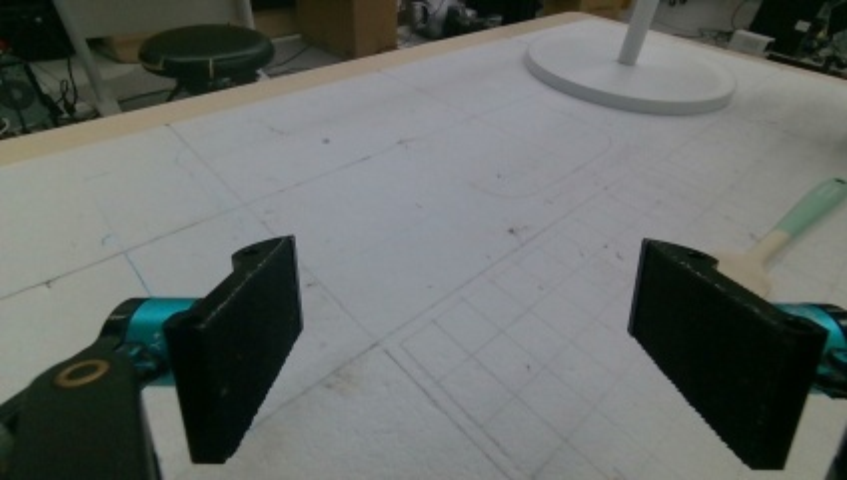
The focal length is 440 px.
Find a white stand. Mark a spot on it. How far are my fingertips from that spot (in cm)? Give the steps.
Where the fingertips would meet: at (460, 268), depth ≈ 11.4 cm
White stand: at (666, 85), depth ≈ 40.9 cm
Forward = object depth − fingertip depth = 40.9 − 11.4 = 29.5 cm
Right of the fingertips ≈ 22.0 cm
Down from the fingertips ≈ -15.5 cm
Straight-line distance = √(forward² + right² + down²) = √(29.5² + 22.0² + (-15.5)²) = 39.9 cm
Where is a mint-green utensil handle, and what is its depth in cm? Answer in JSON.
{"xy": [796, 221], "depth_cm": 26.7}
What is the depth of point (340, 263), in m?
0.219
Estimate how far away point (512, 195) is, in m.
0.274
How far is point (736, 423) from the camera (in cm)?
7.2
